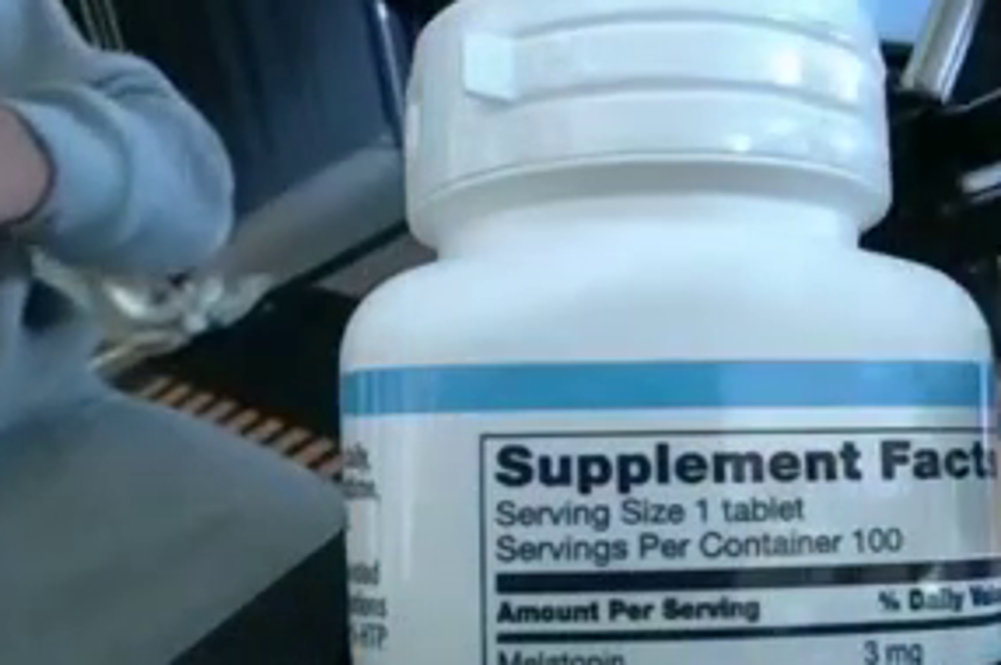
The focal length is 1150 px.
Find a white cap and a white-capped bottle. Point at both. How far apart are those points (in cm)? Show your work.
White cap: at (614, 64), depth ≈ 7.8 cm
White-capped bottle: at (673, 453), depth ≈ 7.3 cm
Offset across the image ≈ 2.7 cm
Depth offset = 7.8 - 7.3 = 0.5 cm
Straight-line distance = √(offset across the image² + depth offset²) = √(2.7² + 0.5²) = 2.7 cm
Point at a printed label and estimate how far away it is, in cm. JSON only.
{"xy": [684, 614], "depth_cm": 7.2}
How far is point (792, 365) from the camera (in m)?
0.075
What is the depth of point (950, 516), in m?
0.078
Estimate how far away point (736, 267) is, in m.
0.076
